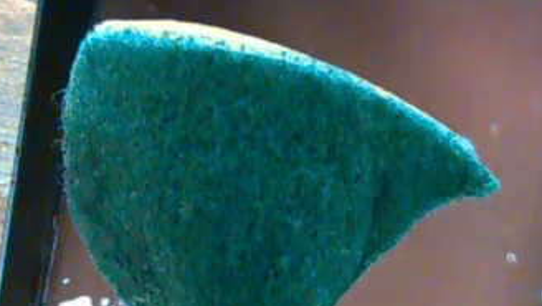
Query: How far away from the viewer does the spot at pixel 52,296 sit?
(a) 5 cm
(b) 17 cm
(c) 30 cm
(d) 9 cm
Result: (b)
Query: Please tell me the depth of the spot at pixel 357,62 as seen from the camera.
(a) 33 cm
(b) 18 cm
Result: (b)
Query: Hey, which is nearer the camera, the spot at pixel 329,293 or the spot at pixel 466,25?
(a) the spot at pixel 466,25
(b) the spot at pixel 329,293
Result: (b)
Query: The spot at pixel 131,154 to the spot at pixel 52,296, how far?
(a) 7 cm
(b) 11 cm
Result: (b)
Query: Estimate how far from the lens the spot at pixel 131,154 is.
(a) 8 cm
(b) 15 cm
Result: (a)
